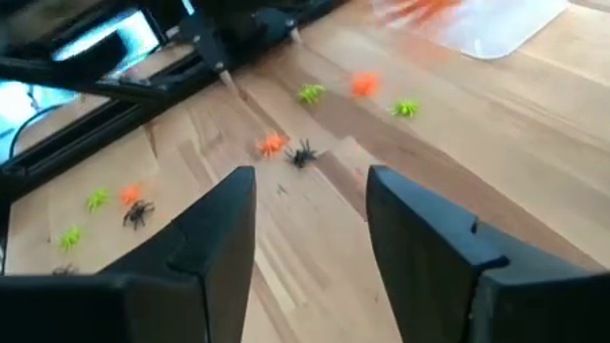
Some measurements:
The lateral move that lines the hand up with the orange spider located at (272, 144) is 1.4 centimetres to the left.
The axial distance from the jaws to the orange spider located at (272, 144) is 30.5 centimetres.
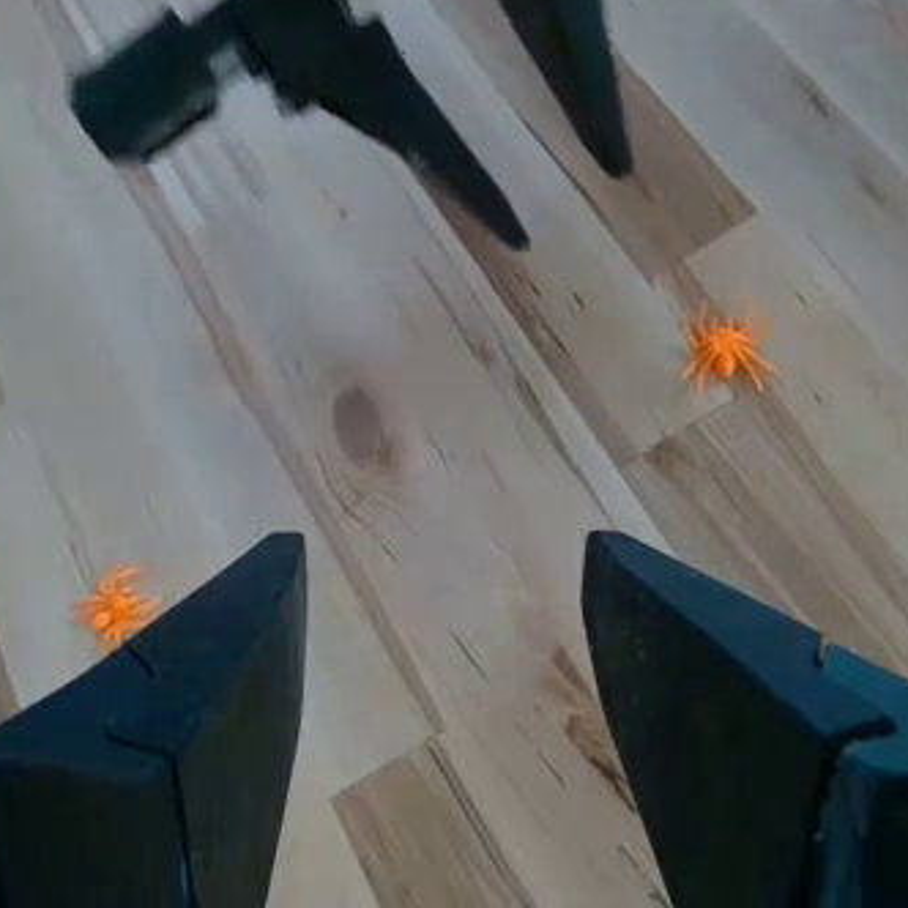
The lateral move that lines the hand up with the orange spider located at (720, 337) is 10.3 centimetres to the right.
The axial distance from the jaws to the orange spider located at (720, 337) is 18.5 centimetres.
